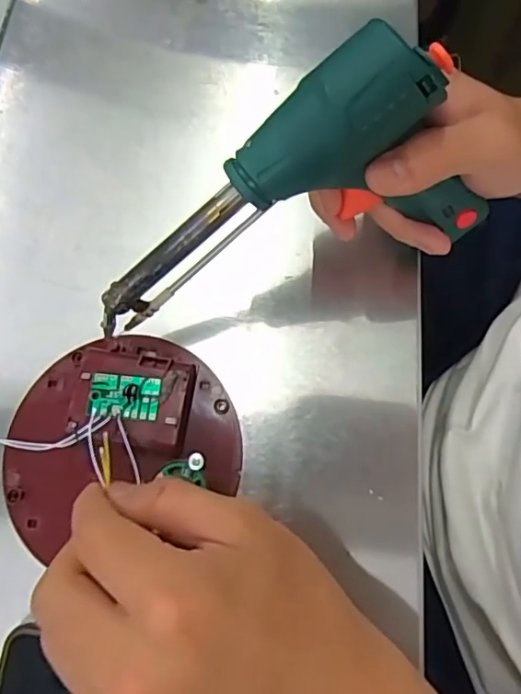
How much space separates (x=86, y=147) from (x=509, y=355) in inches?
11.85

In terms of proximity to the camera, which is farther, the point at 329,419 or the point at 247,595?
the point at 329,419

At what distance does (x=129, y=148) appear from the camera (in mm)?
351

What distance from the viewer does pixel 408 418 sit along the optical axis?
2.562 ft

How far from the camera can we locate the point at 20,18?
38.2 cm

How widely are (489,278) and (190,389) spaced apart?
0.246 metres

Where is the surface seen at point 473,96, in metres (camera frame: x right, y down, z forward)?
(0.095, -0.111, 0.235)

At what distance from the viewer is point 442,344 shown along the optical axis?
0.424 m

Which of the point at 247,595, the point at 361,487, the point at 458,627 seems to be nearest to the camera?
the point at 247,595

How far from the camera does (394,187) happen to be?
226 mm

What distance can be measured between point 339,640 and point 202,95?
1.021ft

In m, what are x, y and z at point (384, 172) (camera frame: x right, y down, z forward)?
(0.052, -0.073, 0.225)

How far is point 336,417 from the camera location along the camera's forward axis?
0.783 metres

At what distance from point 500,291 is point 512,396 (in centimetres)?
9.9

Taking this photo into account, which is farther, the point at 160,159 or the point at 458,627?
the point at 458,627

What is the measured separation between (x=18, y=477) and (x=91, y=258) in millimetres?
126

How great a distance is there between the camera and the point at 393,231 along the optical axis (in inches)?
11.23

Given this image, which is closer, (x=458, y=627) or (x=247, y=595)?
(x=247, y=595)

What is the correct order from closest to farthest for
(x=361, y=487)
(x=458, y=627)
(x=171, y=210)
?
(x=171, y=210)
(x=458, y=627)
(x=361, y=487)

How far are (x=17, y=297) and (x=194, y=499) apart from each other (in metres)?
0.177

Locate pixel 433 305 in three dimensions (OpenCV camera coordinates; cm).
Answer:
(12.9, -3.3, 42.2)

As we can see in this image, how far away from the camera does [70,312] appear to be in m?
0.335

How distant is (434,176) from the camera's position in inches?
8.90
